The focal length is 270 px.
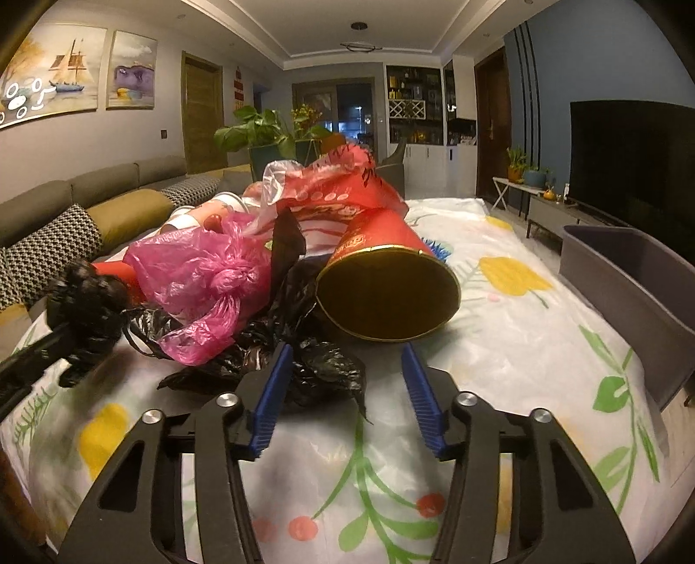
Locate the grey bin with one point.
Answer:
(630,277)

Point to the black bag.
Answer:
(89, 303)

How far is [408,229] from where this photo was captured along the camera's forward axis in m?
0.167

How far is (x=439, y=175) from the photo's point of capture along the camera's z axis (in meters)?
4.318

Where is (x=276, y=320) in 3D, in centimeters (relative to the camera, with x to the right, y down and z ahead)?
(-4.0, 2.0, 14.4)

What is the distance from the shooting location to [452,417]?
0.071m

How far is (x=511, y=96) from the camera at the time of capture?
2.166 m

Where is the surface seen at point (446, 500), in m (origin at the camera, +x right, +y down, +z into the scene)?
(0.038, 0.082, 0.073)

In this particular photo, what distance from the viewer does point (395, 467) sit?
0.091 m

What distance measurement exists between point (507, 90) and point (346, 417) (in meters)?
3.818

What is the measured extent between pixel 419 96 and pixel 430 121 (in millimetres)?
522

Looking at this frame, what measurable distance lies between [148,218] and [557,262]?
268.9 cm

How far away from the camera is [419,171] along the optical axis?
436.5 centimetres

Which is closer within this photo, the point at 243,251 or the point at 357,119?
the point at 243,251

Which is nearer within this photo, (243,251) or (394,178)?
(243,251)

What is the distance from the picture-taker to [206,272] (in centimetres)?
16.0

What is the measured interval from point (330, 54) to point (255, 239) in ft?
16.527

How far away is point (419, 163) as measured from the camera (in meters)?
4.308
